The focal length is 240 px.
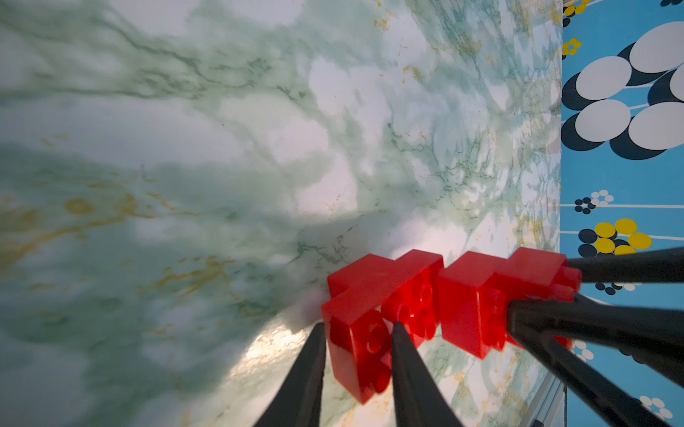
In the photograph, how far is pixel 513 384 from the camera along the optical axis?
309mm

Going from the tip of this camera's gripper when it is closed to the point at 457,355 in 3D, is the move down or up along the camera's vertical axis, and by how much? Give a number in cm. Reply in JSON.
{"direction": "down", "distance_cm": 7.9}

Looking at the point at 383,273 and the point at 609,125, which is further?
the point at 609,125

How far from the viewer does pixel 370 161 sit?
0.14m

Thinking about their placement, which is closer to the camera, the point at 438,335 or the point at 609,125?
the point at 438,335

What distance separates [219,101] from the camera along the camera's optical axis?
0.09 metres

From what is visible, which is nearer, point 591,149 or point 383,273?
point 383,273

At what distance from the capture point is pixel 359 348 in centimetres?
8.6

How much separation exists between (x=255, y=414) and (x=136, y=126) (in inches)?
4.41

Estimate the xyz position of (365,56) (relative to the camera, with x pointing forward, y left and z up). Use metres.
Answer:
(0.137, -0.007, 0.078)

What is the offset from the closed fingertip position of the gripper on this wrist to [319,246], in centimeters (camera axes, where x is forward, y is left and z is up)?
(2.5, 1.7, 2.9)

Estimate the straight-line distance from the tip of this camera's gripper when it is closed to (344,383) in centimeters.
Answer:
1.7

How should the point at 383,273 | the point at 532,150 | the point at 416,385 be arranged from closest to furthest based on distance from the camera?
the point at 416,385 < the point at 383,273 < the point at 532,150

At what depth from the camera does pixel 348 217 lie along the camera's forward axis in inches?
5.18

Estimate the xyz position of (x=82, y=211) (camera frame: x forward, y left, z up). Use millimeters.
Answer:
(68, 78, -3)

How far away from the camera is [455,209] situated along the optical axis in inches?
8.12

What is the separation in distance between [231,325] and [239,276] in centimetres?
1.8

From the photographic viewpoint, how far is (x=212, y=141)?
0.09 m

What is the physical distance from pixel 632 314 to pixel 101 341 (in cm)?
16.0

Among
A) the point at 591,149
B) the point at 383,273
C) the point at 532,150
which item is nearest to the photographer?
the point at 383,273

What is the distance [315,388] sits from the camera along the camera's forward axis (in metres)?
0.08

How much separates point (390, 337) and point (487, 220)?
20.4cm

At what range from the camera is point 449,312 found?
111 millimetres

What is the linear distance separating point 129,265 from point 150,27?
7.2 cm

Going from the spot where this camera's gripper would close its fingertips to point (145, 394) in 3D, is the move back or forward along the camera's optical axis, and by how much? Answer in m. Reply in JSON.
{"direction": "back", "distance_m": 0.018}

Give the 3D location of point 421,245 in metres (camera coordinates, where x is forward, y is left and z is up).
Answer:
(0.176, -0.051, -0.031)

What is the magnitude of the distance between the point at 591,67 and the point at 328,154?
68.1 cm
